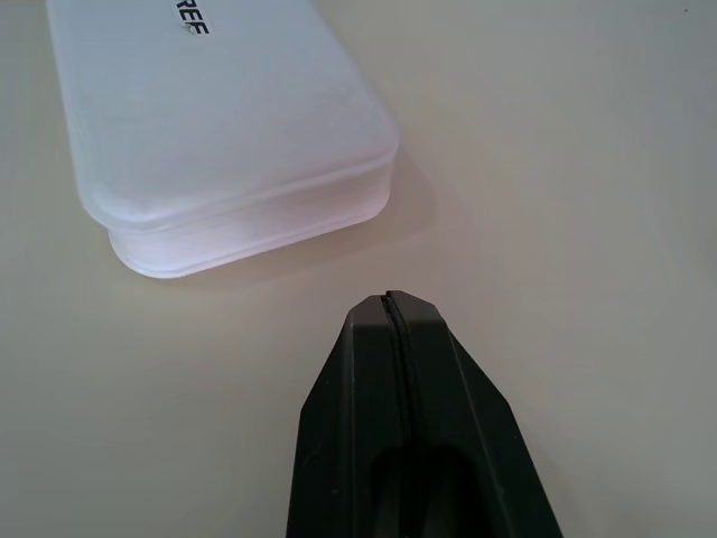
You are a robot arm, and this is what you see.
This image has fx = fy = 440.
<question>The spot at x=543, y=500 is how far from the camera (inches)? Number only.</question>
<answer>2.1</answer>
<question>Tell me how far into the scene the spot at x=199, y=27 sits, measured from the camera. (Unit: inches) Number only.</question>
<answer>4.9</answer>
<question>What's the z-distance of the spot at x=381, y=402 from the camera (inches)? Number only.</question>
<answer>2.4</answer>
<question>Is it the spot at x=295, y=476 or the spot at x=255, y=176 that's closer to the camera?</question>
<answer>spot at x=295, y=476</answer>
<question>how far the spot at x=381, y=402 from the spot at x=436, y=349
(Unit: inches) Number only.</question>
<answer>0.5</answer>
<question>If I'm looking through this camera, how far away is the spot at x=436, y=349 (inches)? Number only.</question>
<answer>2.7</answer>
<question>Would you say the spot at x=380, y=149 sits under 5 in away from the camera?</question>
<answer>yep</answer>
